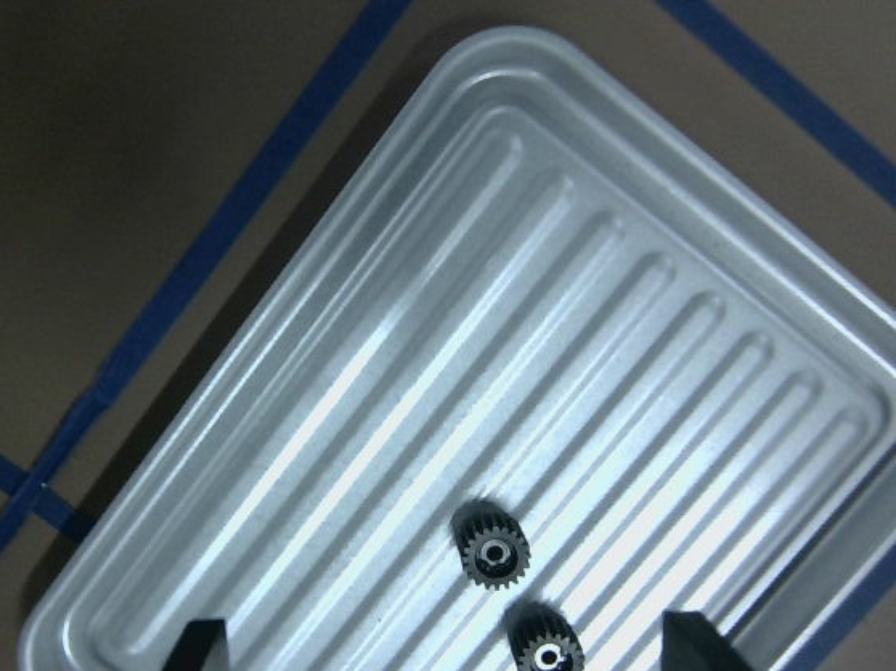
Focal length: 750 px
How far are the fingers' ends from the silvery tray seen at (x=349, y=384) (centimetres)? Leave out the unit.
9.2
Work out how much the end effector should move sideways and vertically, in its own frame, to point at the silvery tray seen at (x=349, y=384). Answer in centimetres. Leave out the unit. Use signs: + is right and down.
-2.3, -4.4
